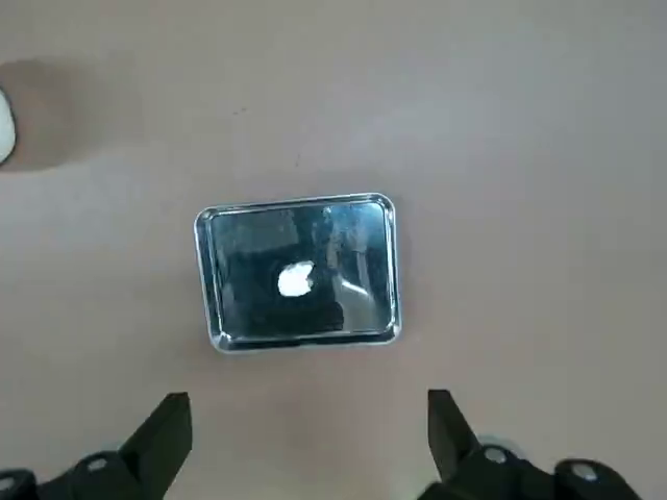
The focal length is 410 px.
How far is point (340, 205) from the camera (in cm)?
53.3
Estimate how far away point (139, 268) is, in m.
0.569
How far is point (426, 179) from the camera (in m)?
0.527
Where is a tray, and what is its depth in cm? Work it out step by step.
Pixel: (298, 271)
Edge pixels: (201, 278), (396, 267)
Size in the image = √((396 - 201)² + (278 - 267)²) = 195 px
Physical size ≈ 26.9 cm
Distance from the camera = focal length · physical size / size in the image = 410 · 26.9 / 195 = 56.6 cm
